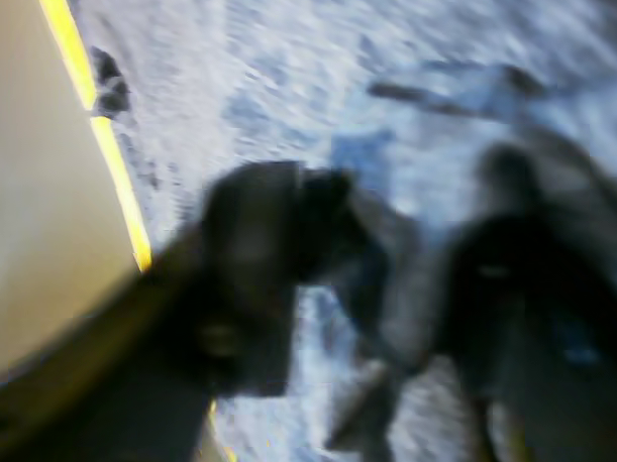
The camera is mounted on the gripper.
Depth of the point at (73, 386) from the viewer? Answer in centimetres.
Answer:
6.9
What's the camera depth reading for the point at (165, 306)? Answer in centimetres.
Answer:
8.2
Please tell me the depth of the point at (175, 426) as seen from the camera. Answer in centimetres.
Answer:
8.7
